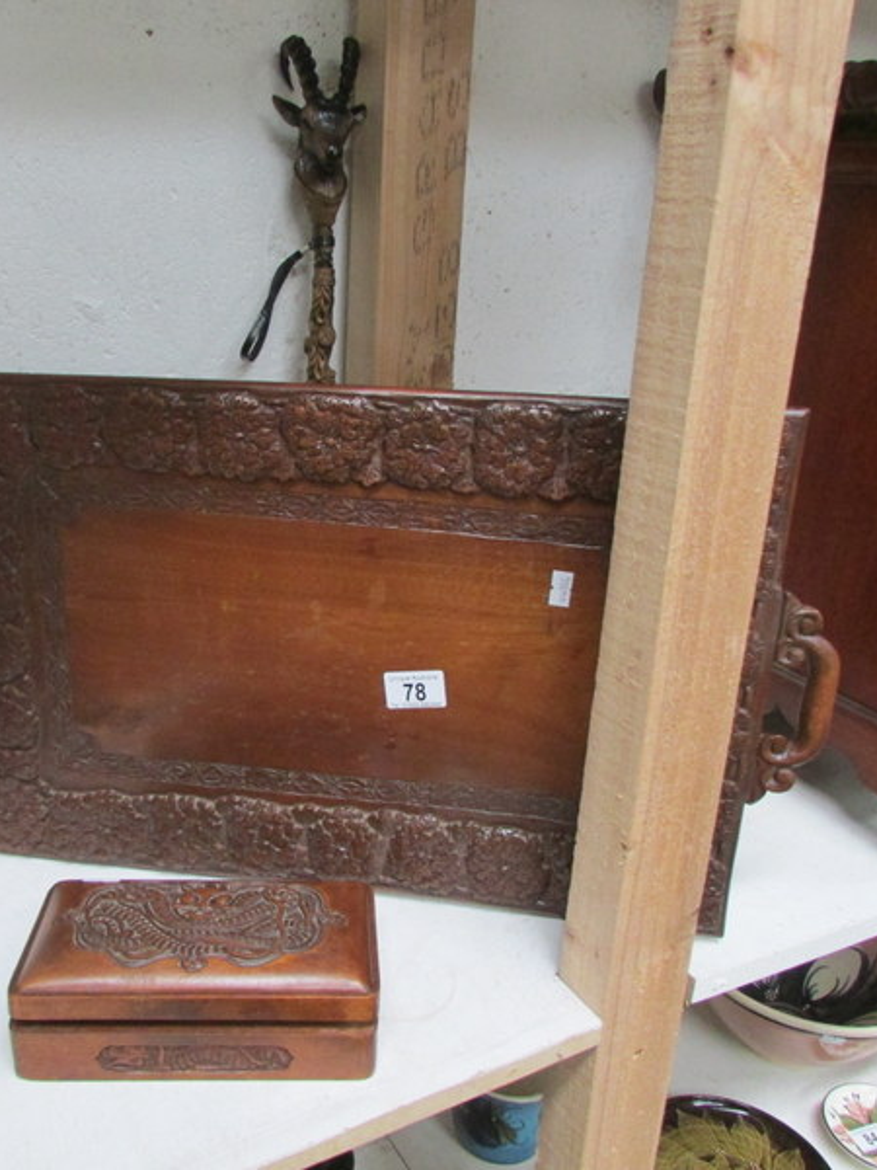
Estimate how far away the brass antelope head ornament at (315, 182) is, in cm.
63.9
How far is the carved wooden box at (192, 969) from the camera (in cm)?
51.1
